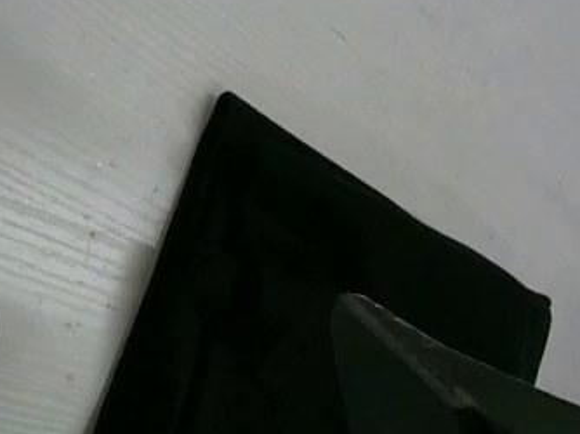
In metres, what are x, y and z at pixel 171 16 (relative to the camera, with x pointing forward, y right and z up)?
(0.234, -0.042, 0.070)

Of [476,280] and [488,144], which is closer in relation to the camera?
[476,280]

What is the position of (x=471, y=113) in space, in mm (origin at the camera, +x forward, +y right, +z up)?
(359, 89, 52)

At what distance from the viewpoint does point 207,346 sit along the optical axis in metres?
0.230

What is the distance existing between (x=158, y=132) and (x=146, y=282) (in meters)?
0.051

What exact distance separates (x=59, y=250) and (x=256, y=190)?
0.256ft

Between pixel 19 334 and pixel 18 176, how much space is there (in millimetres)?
47

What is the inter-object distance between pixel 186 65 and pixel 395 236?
4.53 inches

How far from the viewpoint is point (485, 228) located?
36.3 cm

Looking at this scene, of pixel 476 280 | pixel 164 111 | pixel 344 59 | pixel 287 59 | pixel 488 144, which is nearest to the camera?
pixel 164 111

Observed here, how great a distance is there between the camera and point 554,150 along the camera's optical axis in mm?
415

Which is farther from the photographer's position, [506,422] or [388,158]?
[388,158]

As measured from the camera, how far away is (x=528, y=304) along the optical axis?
1.172 feet

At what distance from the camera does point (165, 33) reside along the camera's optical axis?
0.233 metres

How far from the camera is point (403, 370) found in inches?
4.15

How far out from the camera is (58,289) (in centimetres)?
20.1

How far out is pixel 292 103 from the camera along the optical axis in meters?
0.273

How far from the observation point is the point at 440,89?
34.1 centimetres

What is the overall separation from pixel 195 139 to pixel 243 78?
0.034 meters

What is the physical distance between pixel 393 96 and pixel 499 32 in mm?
100

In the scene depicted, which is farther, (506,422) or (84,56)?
(84,56)

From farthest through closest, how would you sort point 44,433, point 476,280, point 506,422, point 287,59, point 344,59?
point 476,280
point 344,59
point 287,59
point 44,433
point 506,422

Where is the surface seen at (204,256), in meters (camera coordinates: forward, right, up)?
(0.233, -0.030, -0.014)
